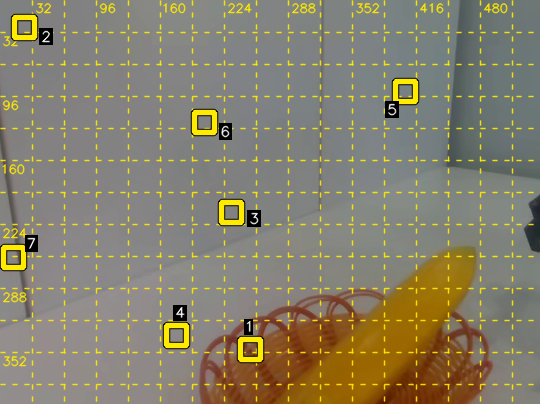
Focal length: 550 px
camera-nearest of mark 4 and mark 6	mark 4
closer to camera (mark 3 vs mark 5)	mark 3
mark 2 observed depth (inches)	15.3
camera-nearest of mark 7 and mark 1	mark 1
